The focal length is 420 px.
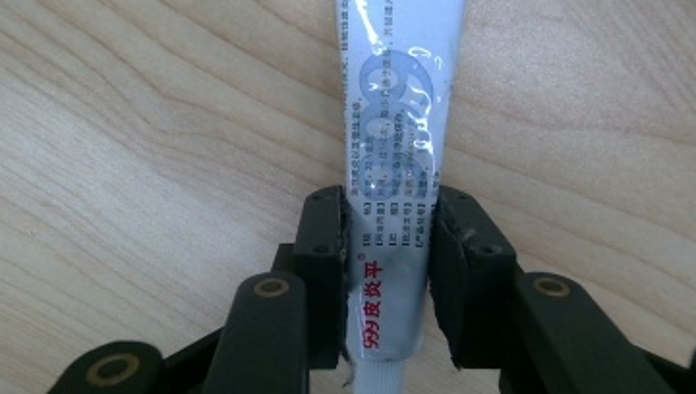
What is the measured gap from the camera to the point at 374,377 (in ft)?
0.31

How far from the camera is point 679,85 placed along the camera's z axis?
9.8 centimetres

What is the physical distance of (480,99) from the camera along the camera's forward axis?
10.0cm

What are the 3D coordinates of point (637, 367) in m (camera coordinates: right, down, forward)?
(0.037, 0.022, 0.053)

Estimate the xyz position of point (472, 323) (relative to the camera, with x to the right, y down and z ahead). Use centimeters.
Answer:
(2.2, 2.3, 7.5)

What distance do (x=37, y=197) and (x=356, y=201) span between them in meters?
0.09

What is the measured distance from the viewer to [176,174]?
108 mm

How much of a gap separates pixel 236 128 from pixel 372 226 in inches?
1.76

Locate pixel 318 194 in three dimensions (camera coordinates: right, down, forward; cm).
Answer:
(-0.7, -0.1, 10.1)

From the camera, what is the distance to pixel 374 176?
0.08m

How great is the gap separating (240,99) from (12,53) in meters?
0.05

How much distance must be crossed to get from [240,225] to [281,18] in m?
0.05

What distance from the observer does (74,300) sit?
0.397 feet

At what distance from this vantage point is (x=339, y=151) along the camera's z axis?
105 mm

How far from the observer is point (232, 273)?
11.7 centimetres

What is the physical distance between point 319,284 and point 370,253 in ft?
0.05

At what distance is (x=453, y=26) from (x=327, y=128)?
0.04 metres

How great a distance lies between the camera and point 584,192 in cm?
10.6
